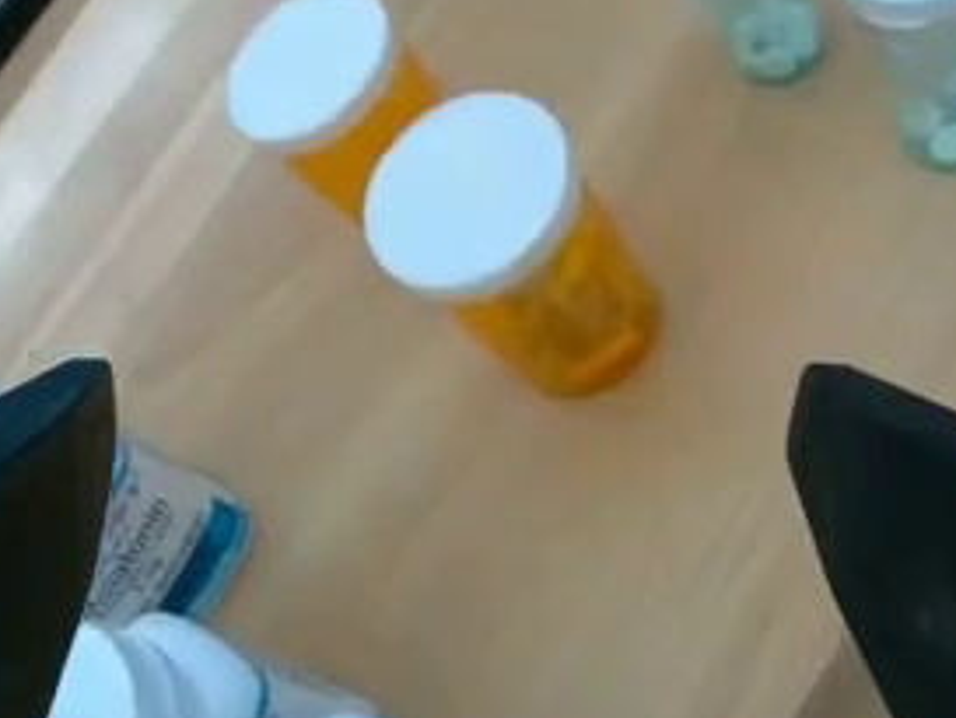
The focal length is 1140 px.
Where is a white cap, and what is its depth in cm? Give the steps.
Pixel: (470, 190)
Opposite edges: (393, 277), (554, 116)
Span in the image = sqrt((554 - 393)^2 + (277 - 116)^2) = 228 px
True span ≈ 4.4 cm
Depth = focal length * true span / span in the image = 1140 * 4.4 / 228 = 22.0 cm
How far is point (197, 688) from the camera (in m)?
0.187
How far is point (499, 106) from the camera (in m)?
0.228
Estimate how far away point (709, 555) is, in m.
0.229
